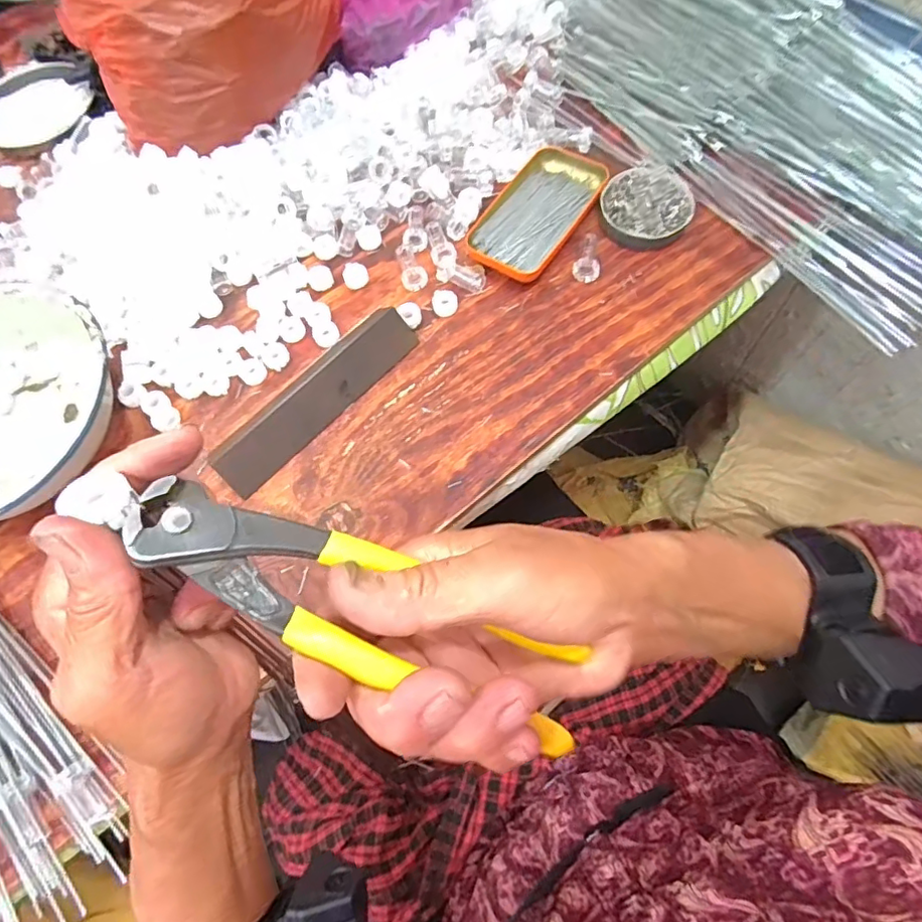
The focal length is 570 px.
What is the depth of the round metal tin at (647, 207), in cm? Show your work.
Edge pixels: (599, 207), (696, 207)
True size: about 8.8 cm
Apparent size = 696 - 599 = 97 px
Distance = focal length * true size / apparent size = 570 * 8.8 / 97 = 51.7 cm
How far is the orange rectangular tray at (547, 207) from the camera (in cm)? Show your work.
Edge pixels: (580, 154), (491, 269)
True size: about 13.3 cm
Apparent size = sqrt((580 - 491)^2 + (269 - 154)^2) = 145 px
Distance = focal length * true size / apparent size = 570 * 13.3 / 145 = 52.3 cm
